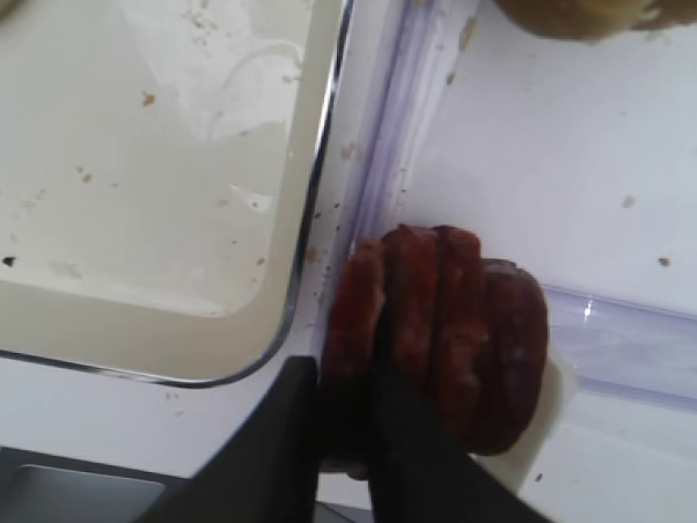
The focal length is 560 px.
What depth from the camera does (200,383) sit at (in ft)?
0.554

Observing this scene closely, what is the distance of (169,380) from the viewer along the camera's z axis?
0.169 metres

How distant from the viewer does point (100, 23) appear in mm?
151

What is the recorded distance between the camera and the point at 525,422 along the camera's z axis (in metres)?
0.123

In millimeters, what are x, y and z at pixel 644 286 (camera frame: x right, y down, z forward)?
(95, 8, 184)

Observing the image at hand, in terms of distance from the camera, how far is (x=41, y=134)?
0.163 m

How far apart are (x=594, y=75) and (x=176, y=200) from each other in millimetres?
126

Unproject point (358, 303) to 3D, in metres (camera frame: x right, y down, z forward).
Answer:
(0.002, 0.009, 0.116)

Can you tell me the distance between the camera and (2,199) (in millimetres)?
170

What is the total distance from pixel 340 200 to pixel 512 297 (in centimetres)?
6.6

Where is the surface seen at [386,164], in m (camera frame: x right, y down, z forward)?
(0.011, -0.029, 0.168)

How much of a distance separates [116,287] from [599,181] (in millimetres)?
154

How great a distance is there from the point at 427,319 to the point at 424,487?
5.1cm

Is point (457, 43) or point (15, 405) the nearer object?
point (457, 43)

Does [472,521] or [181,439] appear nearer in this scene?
[472,521]

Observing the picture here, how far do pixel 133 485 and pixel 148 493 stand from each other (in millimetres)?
12

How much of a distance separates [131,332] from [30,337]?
2.8 centimetres

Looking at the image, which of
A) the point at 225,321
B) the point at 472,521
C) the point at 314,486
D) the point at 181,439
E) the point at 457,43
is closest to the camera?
the point at 472,521

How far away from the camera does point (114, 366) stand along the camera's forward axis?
0.553ft

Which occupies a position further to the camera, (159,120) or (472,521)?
(159,120)

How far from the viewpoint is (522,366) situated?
122mm

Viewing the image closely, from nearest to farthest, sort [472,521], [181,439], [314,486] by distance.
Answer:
1. [472,521]
2. [314,486]
3. [181,439]

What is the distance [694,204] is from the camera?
0.568ft
